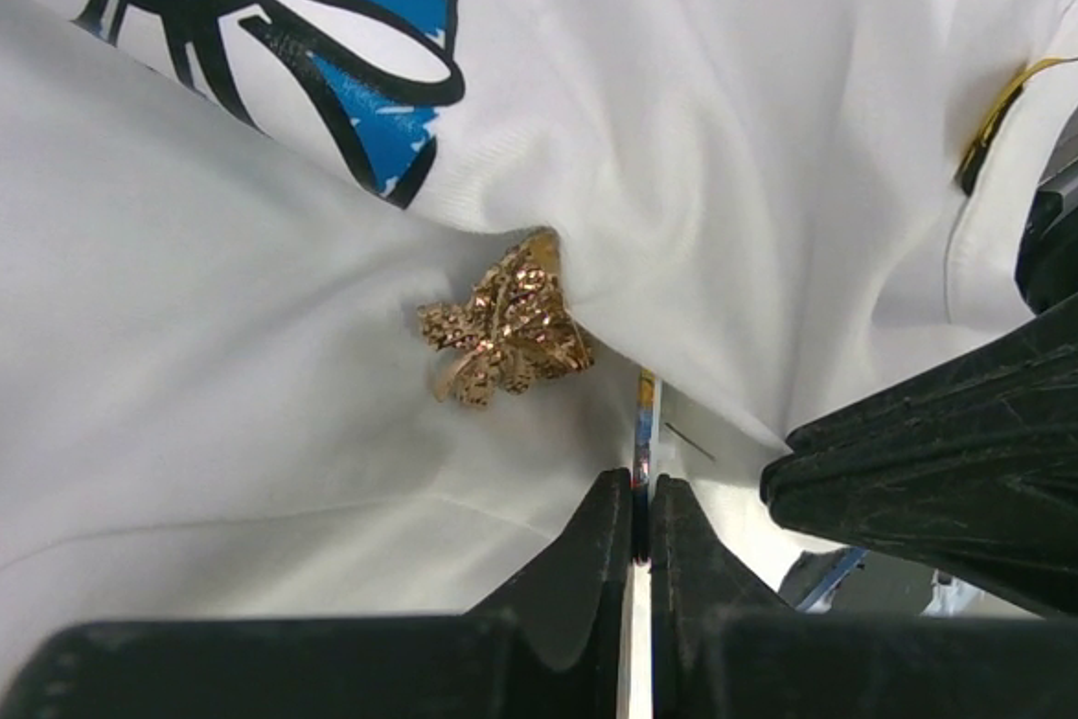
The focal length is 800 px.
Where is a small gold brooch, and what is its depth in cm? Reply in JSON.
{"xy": [512, 330], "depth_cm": 13.6}
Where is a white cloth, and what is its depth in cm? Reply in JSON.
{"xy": [166, 440], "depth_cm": 11.3}
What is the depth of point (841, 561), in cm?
23.3
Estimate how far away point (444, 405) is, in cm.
13.9
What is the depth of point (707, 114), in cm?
14.5
